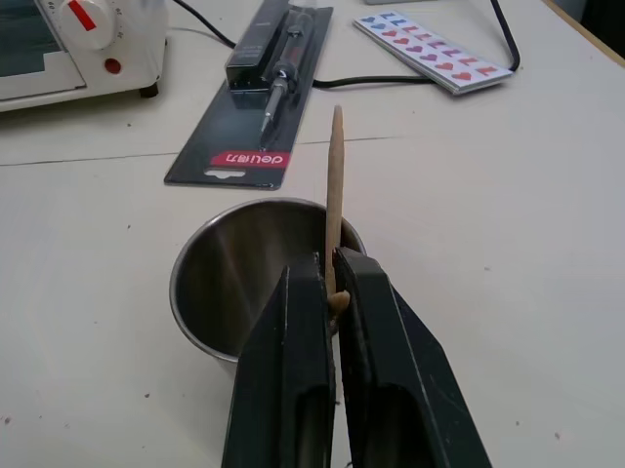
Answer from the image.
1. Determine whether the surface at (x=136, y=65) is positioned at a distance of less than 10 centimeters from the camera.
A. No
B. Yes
A.
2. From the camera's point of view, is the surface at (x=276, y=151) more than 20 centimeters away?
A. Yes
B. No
A.
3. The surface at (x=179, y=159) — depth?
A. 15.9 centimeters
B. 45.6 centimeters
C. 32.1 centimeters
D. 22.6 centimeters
C.
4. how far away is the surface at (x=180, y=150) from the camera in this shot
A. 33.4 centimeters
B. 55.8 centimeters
A.
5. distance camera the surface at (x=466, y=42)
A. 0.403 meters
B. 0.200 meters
A.
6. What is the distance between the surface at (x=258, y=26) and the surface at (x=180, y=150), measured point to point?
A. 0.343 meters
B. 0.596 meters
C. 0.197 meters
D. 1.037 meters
C.
